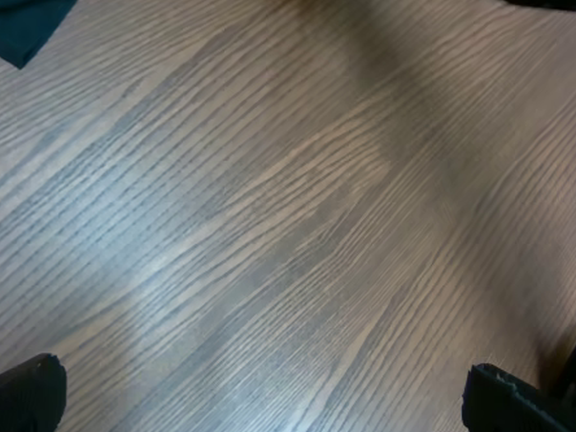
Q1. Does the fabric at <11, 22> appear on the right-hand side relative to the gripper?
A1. No.

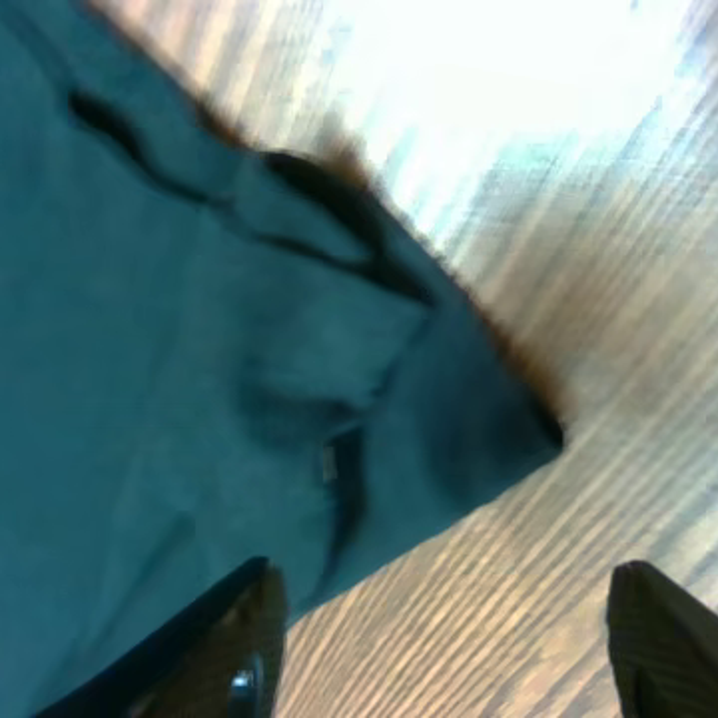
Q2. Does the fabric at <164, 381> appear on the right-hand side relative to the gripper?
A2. No.

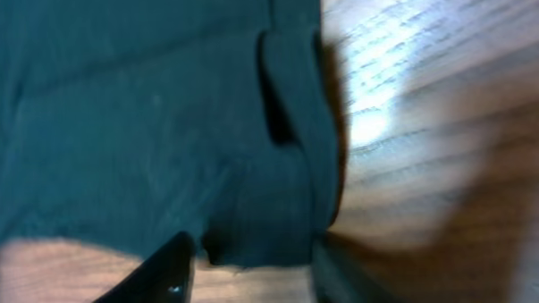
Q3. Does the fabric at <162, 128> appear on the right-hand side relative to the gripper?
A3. No.

